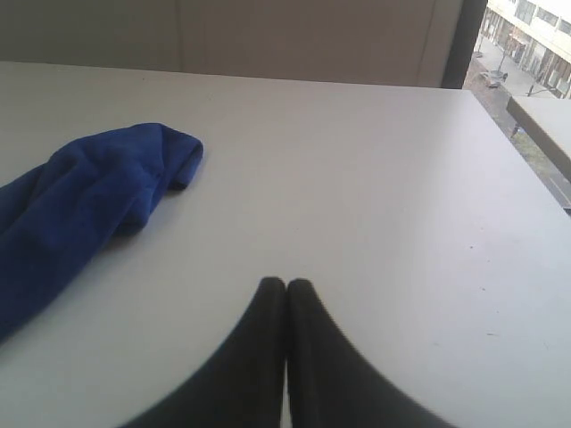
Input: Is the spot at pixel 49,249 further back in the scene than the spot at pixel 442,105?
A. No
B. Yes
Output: A
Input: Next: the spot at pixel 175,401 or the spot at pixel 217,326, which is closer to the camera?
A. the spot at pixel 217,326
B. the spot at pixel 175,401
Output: B
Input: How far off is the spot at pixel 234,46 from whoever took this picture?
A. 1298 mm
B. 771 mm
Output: B
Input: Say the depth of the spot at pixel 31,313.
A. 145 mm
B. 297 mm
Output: B
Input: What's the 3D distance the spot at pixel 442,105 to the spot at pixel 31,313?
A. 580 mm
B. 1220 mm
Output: A
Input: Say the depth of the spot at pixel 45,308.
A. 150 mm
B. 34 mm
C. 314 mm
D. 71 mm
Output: C
